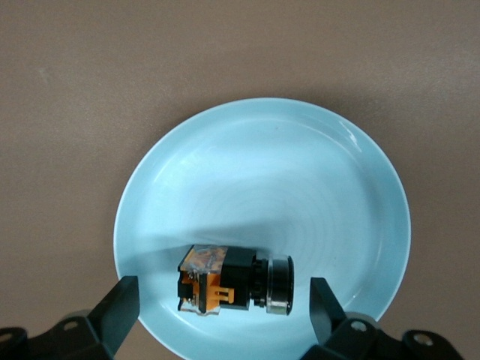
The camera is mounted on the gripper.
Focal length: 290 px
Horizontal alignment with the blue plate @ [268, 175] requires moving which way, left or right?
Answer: Right
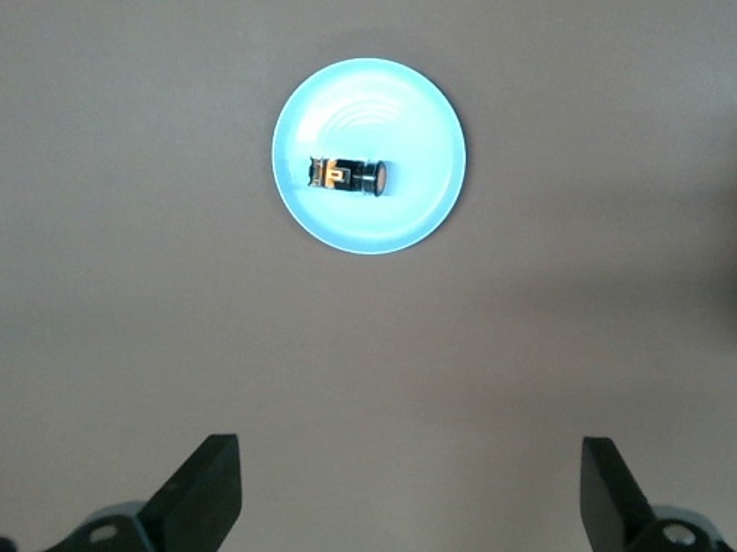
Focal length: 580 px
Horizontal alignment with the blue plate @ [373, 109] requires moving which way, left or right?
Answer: Left
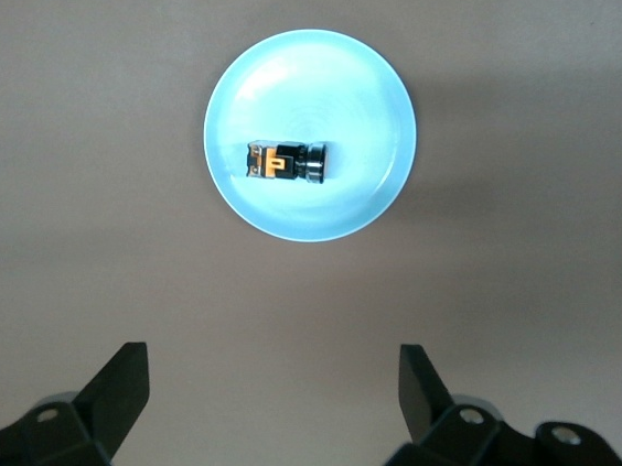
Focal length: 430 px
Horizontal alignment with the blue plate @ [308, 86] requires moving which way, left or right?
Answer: Right
